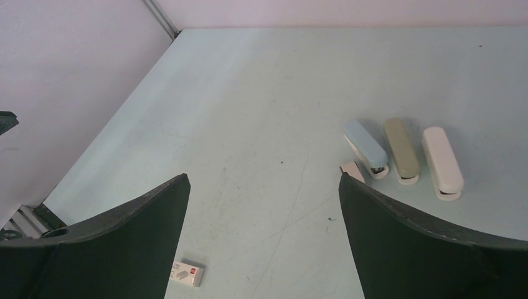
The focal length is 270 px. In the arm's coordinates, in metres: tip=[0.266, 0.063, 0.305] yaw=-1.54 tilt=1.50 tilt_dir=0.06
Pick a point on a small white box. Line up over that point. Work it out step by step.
Small white box: pixel (185, 273)
Going straight down, the gripper lands at: (340, 272)
Gap right in the image ≈ -0.250 m
Gap up in the image ≈ 0.012 m
Image right, in the arm's axes = (cos(yaw), sin(yaw)) = (cos(-1.54), sin(-1.54)) = (0.031, -1.000)
Image up, in the arm's axes = (-sin(yaw), cos(yaw)) = (1.000, 0.031)
Move = gap right × image right + gap up × image up = -0.250 × (0.031, -1.000) + 0.012 × (1.000, 0.031) = (0.004, 0.250) m
Goal = tip + move = (0.266, 0.063) + (0.004, 0.250) = (0.270, 0.313) m
Distance to move = √(0.004² + 0.250²) = 0.250 m
Lined up already (within 0.02 m)? 0.250 ≥ 0.02, so no
